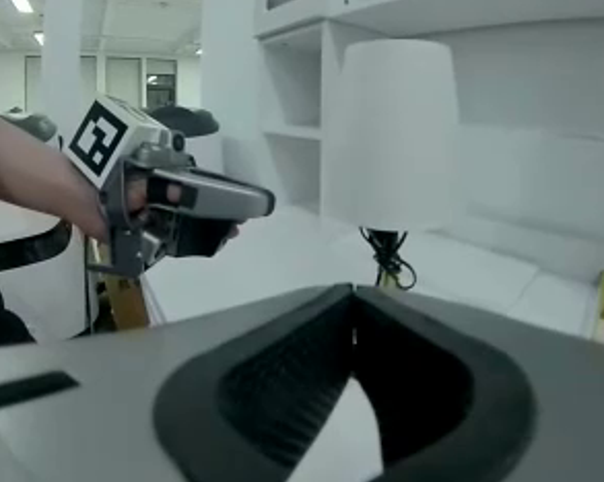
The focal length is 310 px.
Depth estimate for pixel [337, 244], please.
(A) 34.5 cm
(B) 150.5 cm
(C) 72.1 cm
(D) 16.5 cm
C
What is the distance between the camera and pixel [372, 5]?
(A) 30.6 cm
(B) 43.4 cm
B
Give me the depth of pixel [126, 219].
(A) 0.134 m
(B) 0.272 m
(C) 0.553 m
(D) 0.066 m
B
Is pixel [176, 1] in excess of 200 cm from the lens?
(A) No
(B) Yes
B
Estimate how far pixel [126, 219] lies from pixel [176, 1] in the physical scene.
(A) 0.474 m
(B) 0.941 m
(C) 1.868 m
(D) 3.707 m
D
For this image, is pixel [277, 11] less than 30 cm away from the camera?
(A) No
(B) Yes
A
